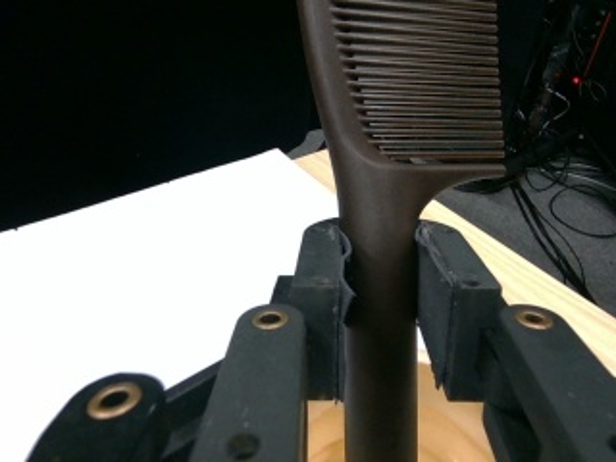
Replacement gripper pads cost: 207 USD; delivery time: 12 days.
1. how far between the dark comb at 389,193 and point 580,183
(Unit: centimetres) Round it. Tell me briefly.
Approximately 176 centimeters.
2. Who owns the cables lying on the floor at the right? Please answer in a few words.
The photo cannot show this.
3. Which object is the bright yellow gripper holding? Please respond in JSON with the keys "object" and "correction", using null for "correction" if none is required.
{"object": "comb", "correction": "The gripper is black, not bright yellow."}
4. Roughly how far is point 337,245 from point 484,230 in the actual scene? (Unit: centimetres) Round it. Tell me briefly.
Approximately 141 centimeters.
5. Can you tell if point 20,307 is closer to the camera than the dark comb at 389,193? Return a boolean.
False
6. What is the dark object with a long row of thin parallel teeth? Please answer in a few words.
A comb.
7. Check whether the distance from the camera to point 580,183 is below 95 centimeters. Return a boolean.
False
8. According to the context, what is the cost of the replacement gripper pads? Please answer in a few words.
207 USD.
